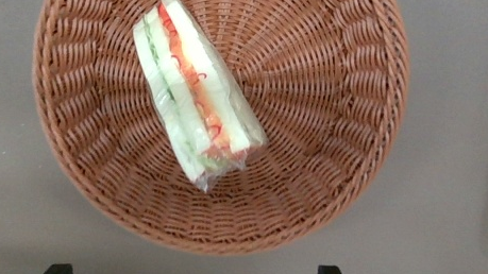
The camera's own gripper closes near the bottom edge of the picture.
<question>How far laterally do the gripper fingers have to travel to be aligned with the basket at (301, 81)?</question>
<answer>right: 3.0 in</answer>
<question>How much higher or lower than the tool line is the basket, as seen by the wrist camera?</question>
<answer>up: 2.7 in</answer>
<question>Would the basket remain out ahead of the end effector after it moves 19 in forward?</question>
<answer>no</answer>
